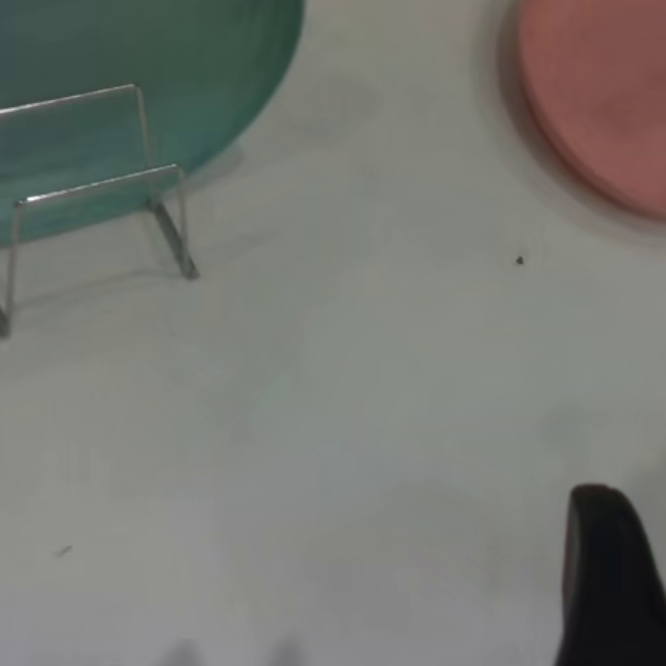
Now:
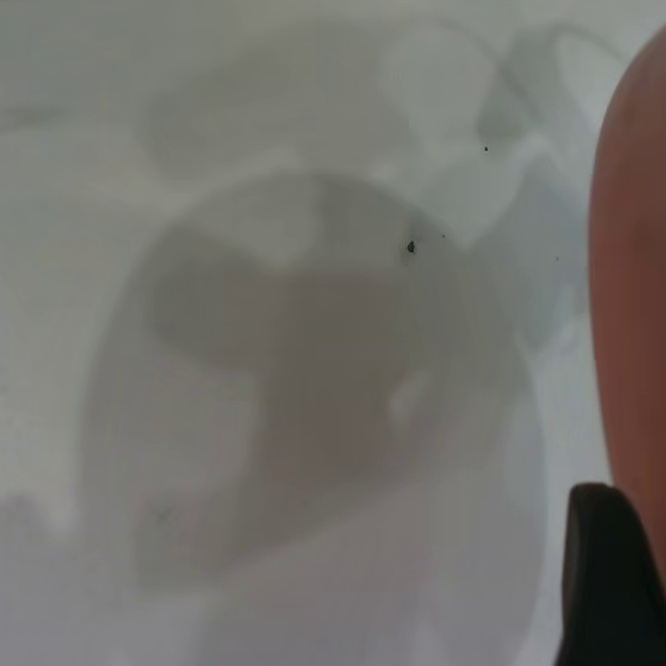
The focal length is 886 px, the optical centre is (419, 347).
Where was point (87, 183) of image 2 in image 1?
[304, 278]
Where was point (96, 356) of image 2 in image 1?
[323, 374]
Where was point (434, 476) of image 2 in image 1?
[577, 428]
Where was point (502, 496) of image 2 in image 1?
[642, 438]
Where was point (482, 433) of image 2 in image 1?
[614, 393]
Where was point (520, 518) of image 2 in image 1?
[662, 454]
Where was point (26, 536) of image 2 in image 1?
[300, 478]
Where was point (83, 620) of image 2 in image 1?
[340, 526]
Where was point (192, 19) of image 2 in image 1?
[351, 168]
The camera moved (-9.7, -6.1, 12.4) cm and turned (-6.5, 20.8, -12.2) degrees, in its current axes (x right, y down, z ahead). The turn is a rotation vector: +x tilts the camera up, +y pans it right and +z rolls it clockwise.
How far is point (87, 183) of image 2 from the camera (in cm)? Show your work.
Match in image 1: (304, 278)
Lens distortion: small
Without the rotation = (304, 278) rotated by (6.5, -20.8, 12.2) degrees = (-27, 96)
Disparity in x = -27 - 87 = -114 px
Pixels from centre = -27 - 419 = -446 px
Depth = (focal length * move right - pixels from centre * move ahead) / disparity = (886 * (-9.7) - (-446) * 12.4) / (-114) = (-8594.2 - (-5530.4)) / (-114) = -3063.8 / (-114) = 26.9 cm
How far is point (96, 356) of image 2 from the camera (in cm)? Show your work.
Match in image 1: (323, 374)
Lens distortion: small
Without the rotation = (323, 374) rotated by (6.5, -20.8, 12.2) degrees = (-24, 209)
Disparity in y = 209 - 356 = -147 px
Pixels from centre = 209 - 347 = -138 px
Depth = (focal length * move down - pixels from centre * move ahead) / disparity = (886 * (-6.1) - (-138) * 12.4) / (-147) = (-5404.6 - (-1711.2)) / (-147) = -3693.4 / (-147) = 25.1 cm
